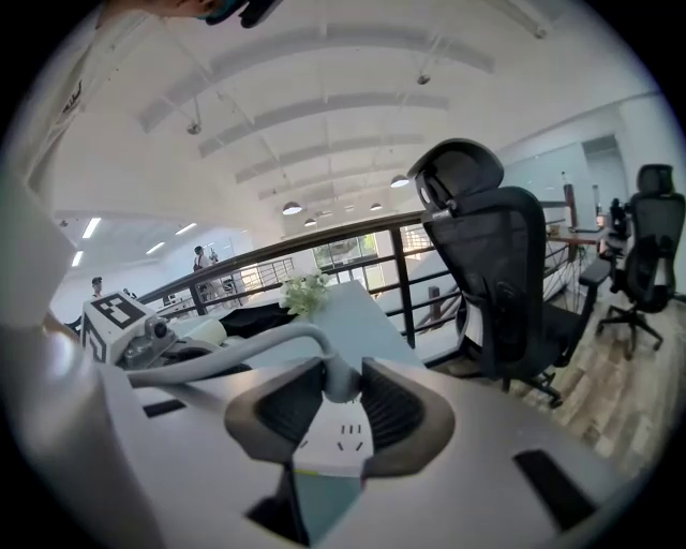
Operator: Say whether pixel column 235, row 265 is located less than 210 cm from the camera that shot this.
Robot: Yep.
Operator: what's the real distance pixel column 236, row 201 to the grey plug at column 337, row 375
Answer in centimetres.
Robot: About 561 cm, straight-line.
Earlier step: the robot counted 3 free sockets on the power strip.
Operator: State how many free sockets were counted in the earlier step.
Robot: 3 free sockets
Operator: how much deeper in the frame is pixel column 236, row 201 than pixel column 314, row 132
Answer in centimetres.
Robot: About 105 cm.
Operator: Does pixel column 225, row 210 appear closer to the camera than the grey plug at column 337, row 375 in this picture?
Robot: Nope.
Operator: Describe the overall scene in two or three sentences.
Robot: A gripper is holding a plug on a grey cable near a white power strip, with a pale table and a small plant beyond it. Behind a dark railing is a bright, open indoor space with a high white ceiling and hanging lamps. Black office chairs stand on the right, and people are visible in the distance on the left.
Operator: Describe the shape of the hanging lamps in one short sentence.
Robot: The hanging lamps are dome-shaped.
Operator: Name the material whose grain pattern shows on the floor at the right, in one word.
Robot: Wood
